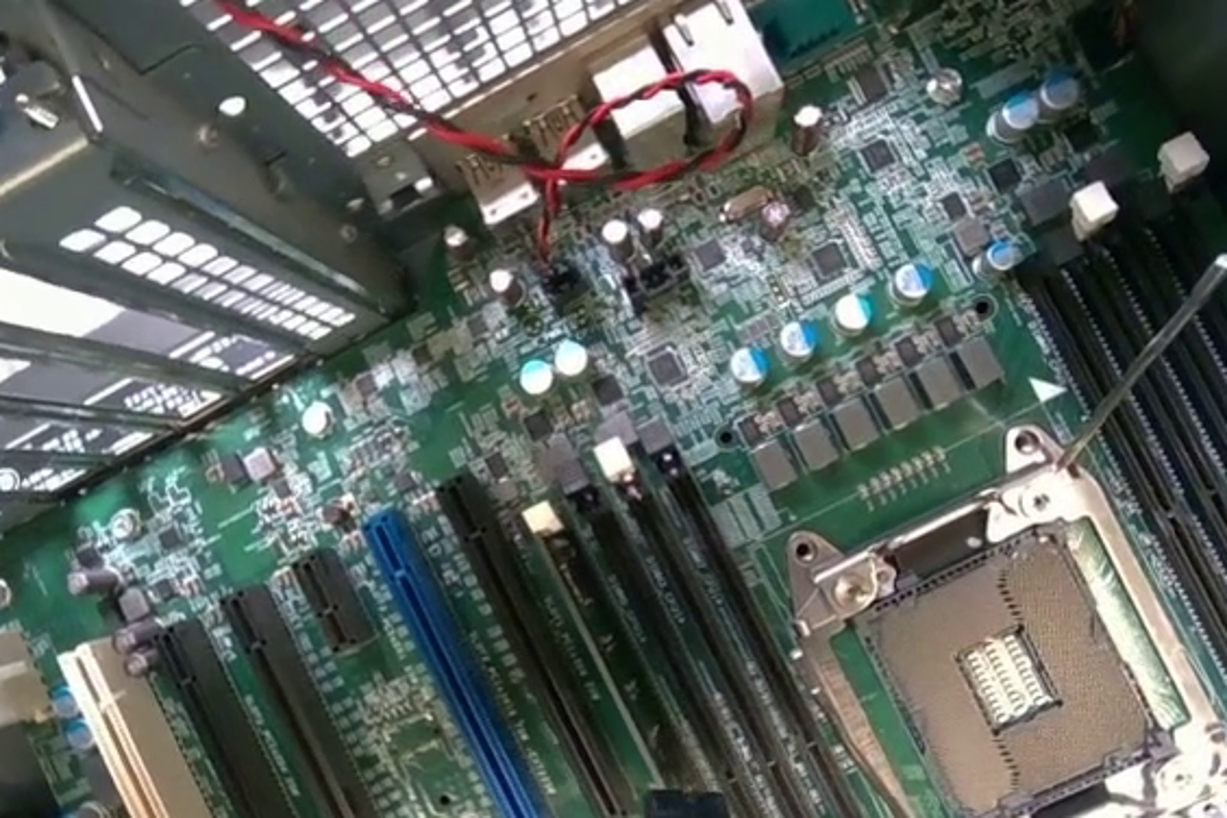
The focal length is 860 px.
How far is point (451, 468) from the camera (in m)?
0.214
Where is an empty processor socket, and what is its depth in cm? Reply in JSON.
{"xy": [1010, 710], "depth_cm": 20.0}
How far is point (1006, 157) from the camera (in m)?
0.199
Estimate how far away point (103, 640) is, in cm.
21.1
